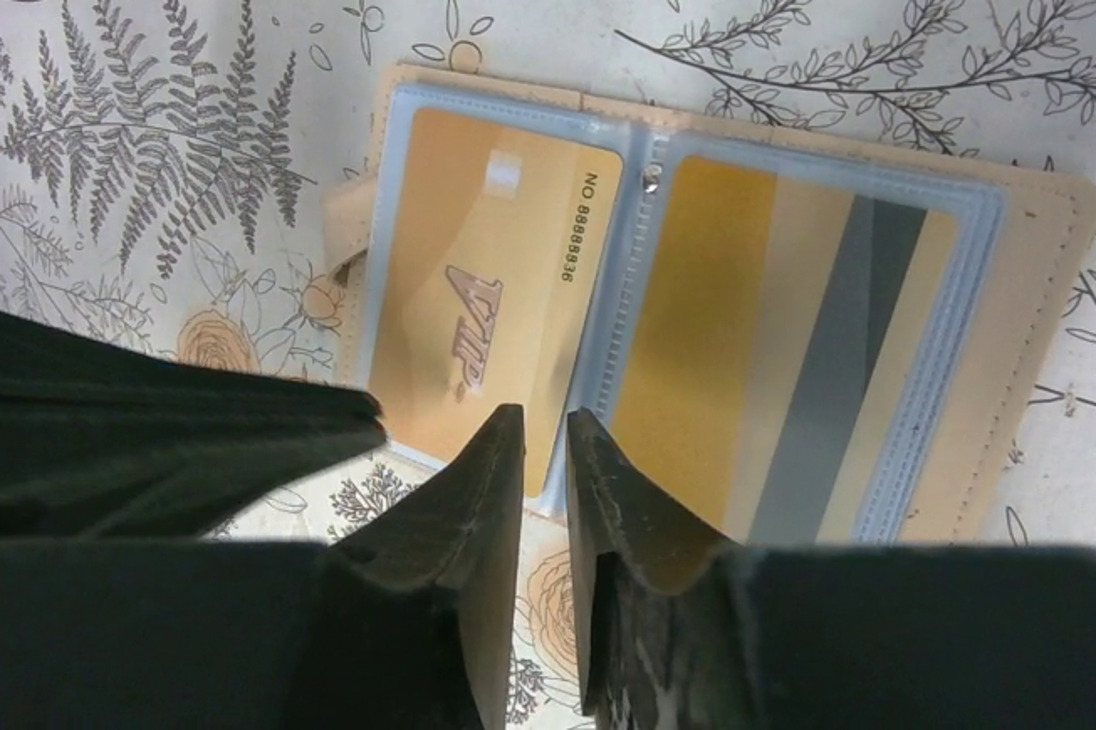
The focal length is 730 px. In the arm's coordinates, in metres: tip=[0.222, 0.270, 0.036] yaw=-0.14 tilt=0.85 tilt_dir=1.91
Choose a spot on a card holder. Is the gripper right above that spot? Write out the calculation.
Card holder: at (1041, 260)
Going straight down, the gripper lands at: (607, 393)
Offset right in the image ~ 0.087 m
Offset up in the image ~ 0.033 m
Image right, in the arm's axes = (cos(yaw), sin(yaw)) = (cos(-0.14), sin(-0.14)) = (0.990, -0.140)
Image up, in the arm's axes = (-sin(yaw), cos(yaw)) = (0.140, 0.990)
Move = offset right * image right + offset up * image up = 0.087 * (0.990, -0.140) + 0.033 * (0.140, 0.990) = (0.091, 0.020) m
New position = tip + move = (0.222, 0.270) + (0.091, 0.020) = (0.313, 0.290) m
Distance to move = sqrt(0.091**2 + 0.020**2) = 0.093 m
Lined up (within 0.02 m)? 0.093 >= 0.02, so no
